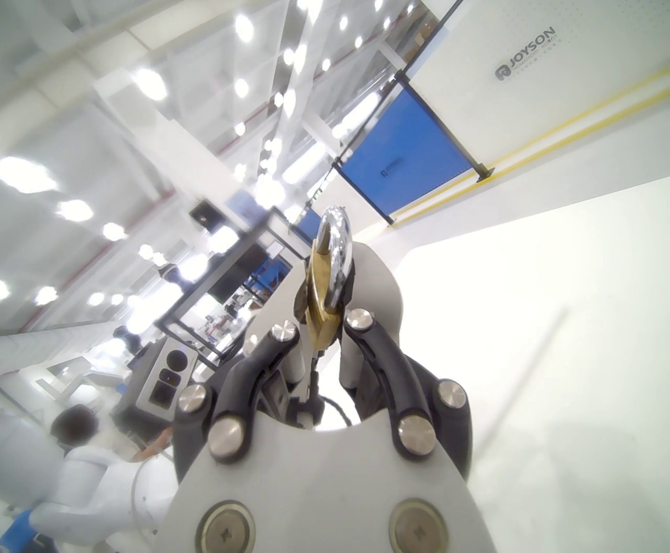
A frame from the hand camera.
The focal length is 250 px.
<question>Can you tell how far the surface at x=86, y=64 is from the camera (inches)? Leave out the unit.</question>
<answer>68.7</answer>
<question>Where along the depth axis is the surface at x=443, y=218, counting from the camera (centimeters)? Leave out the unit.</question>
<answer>229.1</answer>
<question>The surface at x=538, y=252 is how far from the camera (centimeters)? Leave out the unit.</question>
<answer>35.9</answer>
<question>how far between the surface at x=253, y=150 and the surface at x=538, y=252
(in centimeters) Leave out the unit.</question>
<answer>534.0</answer>
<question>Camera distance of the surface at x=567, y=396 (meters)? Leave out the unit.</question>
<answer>0.215</answer>
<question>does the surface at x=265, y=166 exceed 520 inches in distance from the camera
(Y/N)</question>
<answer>N</answer>
